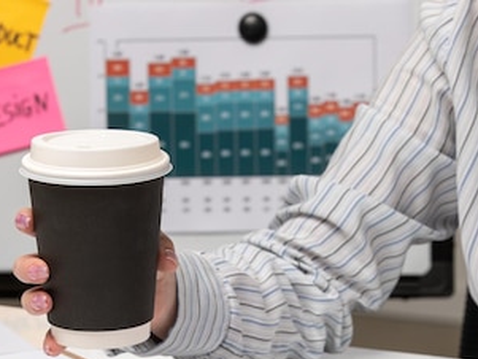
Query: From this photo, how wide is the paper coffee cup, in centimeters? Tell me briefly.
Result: 6.6 centimetres, roughly.
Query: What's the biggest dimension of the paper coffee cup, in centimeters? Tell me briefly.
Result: Maybe 11.8 centimetres.
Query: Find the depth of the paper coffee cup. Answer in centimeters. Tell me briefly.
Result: 119.9 centimetres from the camera.
